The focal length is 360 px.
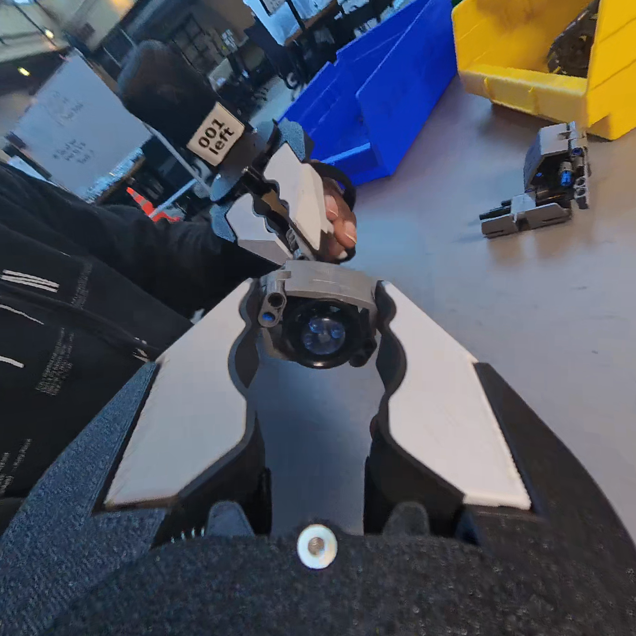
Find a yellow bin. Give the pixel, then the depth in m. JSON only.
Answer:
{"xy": [631, 44], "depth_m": 0.217}

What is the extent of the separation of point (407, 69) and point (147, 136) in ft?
9.128

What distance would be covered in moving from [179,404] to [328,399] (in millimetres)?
201

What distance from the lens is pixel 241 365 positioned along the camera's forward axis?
96mm

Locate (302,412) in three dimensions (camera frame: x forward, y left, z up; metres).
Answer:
(0.279, 0.011, -0.075)

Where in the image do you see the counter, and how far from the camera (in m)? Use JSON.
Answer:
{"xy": [585, 351], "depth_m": 0.185}

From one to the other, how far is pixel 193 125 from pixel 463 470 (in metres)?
0.274

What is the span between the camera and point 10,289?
0.240 meters

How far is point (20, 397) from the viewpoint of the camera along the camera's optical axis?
0.210 meters

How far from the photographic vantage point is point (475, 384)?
3.34 inches

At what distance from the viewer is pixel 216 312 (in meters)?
0.112

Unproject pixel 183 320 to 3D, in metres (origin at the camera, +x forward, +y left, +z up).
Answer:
(0.387, 0.145, -0.003)

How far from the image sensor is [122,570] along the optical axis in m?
0.049

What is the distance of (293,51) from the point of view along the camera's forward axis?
286.2 centimetres

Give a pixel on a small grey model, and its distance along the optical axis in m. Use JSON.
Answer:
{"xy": [544, 188], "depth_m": 0.255}

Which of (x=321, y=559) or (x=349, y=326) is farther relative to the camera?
(x=349, y=326)

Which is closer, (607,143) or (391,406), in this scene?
(391,406)

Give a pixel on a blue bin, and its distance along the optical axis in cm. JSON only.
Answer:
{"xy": [384, 99], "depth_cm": 40.2}

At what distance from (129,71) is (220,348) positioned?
0.718 feet

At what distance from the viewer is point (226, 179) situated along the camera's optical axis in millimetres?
266

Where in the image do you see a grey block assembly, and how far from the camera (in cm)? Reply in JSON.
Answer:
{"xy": [318, 326], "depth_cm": 13.3}

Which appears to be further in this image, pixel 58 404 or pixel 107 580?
pixel 58 404
